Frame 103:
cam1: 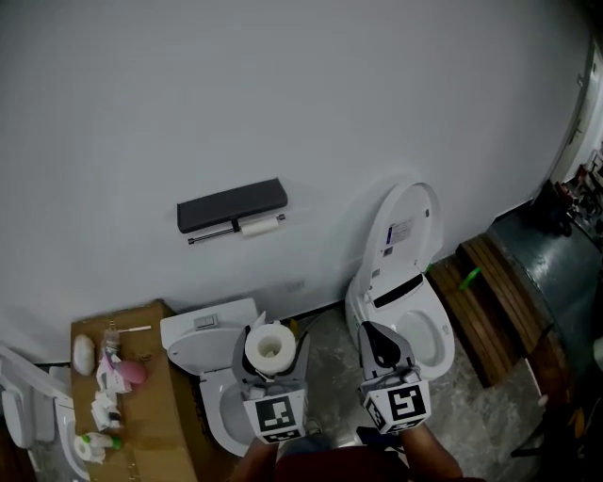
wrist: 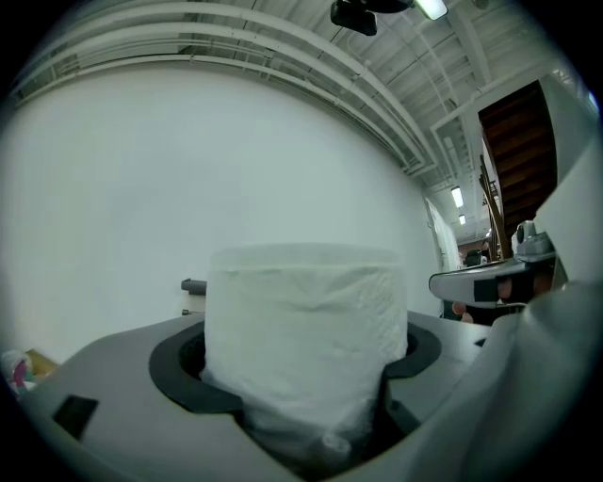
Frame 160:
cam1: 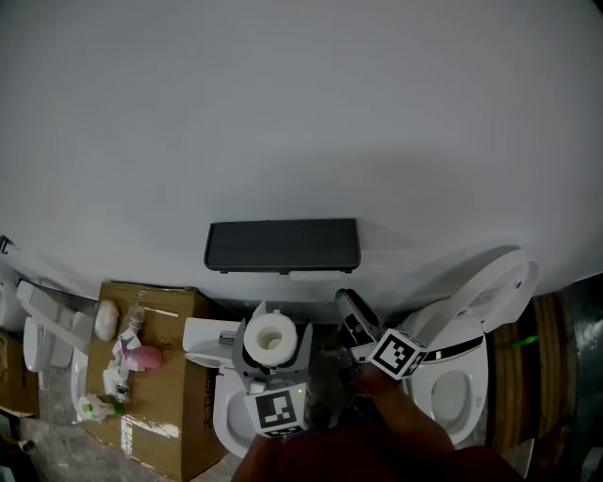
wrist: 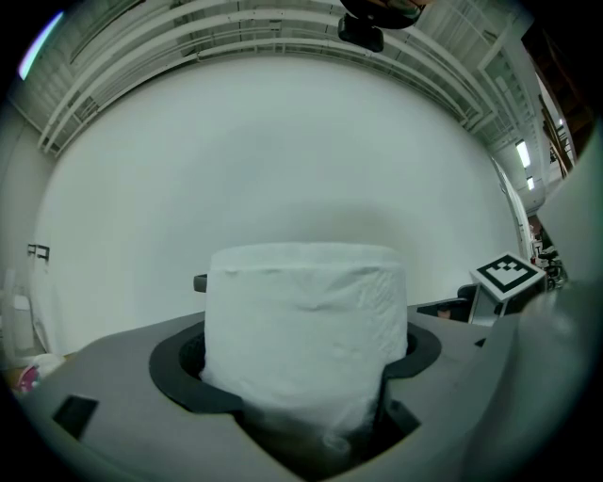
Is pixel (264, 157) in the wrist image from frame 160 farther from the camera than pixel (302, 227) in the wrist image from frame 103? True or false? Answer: False.
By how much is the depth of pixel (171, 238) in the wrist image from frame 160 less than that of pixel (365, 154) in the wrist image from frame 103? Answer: 0.920 m.
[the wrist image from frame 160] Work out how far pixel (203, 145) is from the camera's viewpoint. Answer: 0.336 m.
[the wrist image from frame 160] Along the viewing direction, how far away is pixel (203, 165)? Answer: 0.319 m.
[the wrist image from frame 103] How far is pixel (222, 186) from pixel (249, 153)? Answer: 0.224 m.
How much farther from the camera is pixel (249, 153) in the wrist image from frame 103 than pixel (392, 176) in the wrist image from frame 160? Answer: 0.216 m.
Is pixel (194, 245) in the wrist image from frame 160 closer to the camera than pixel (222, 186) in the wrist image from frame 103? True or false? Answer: True.
